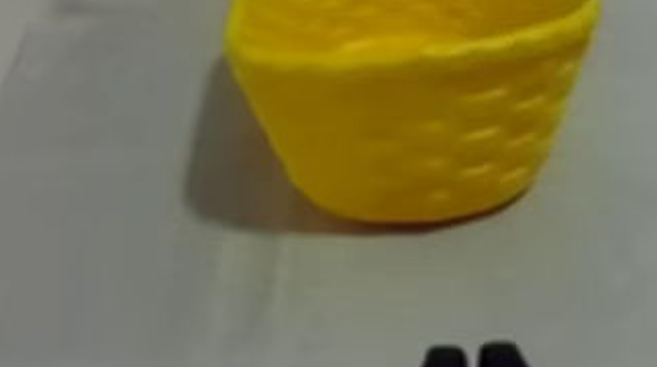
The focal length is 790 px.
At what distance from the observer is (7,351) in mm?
397

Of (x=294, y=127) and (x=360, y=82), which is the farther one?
(x=294, y=127)

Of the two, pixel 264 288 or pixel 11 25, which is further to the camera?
pixel 11 25

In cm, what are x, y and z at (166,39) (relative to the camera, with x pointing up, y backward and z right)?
(12.0, -64.9, -13.8)

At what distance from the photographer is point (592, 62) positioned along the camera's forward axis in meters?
0.537

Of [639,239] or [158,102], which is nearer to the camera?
[639,239]

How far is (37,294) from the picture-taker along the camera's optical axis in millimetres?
429

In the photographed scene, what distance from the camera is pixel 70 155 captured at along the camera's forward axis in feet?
1.755

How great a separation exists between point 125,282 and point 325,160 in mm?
133

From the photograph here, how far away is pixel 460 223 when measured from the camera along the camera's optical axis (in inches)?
16.77

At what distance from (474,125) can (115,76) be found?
34.3cm

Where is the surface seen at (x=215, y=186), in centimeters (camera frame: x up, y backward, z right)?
(-0.2, -48.2, -6.9)

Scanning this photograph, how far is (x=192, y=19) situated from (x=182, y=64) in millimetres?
77

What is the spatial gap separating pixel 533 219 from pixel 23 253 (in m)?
0.304

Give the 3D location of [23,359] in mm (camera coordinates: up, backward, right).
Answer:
(-91, -392, -165)

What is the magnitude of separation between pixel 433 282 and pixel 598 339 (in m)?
0.089

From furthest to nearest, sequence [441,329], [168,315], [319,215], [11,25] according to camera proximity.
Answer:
[11,25]
[319,215]
[168,315]
[441,329]

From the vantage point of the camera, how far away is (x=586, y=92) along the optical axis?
51.0cm

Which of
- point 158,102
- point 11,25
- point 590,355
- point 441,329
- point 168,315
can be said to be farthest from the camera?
point 11,25

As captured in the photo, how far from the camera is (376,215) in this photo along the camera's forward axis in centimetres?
42.1

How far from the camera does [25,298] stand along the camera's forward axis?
0.428m

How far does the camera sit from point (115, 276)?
43.2 cm

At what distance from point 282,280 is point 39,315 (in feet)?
0.459
